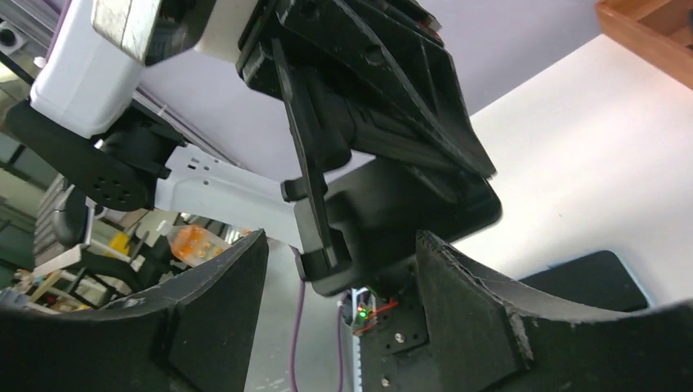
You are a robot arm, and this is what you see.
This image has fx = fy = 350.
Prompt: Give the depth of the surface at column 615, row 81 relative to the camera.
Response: 45.6 cm

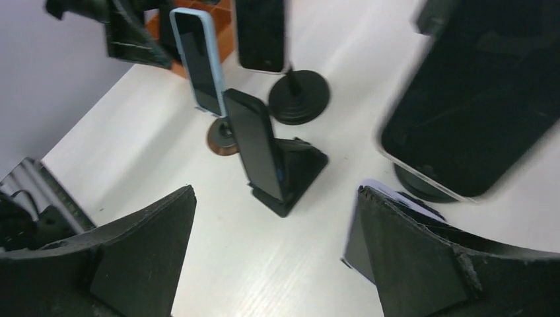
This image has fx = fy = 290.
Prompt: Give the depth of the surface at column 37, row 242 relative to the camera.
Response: 44.0 cm

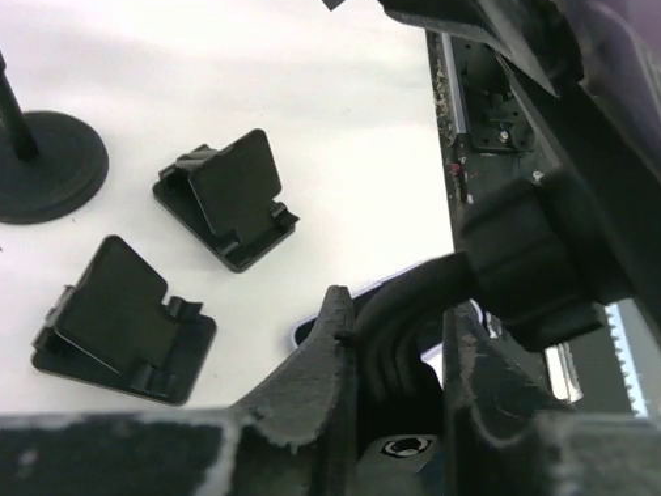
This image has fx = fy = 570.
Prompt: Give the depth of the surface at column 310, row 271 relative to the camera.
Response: 49.2 cm

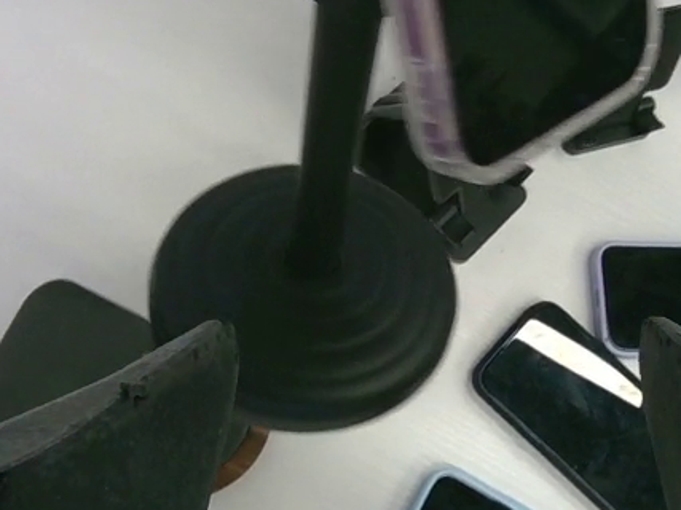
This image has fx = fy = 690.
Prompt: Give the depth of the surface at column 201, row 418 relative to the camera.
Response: 13.2 cm

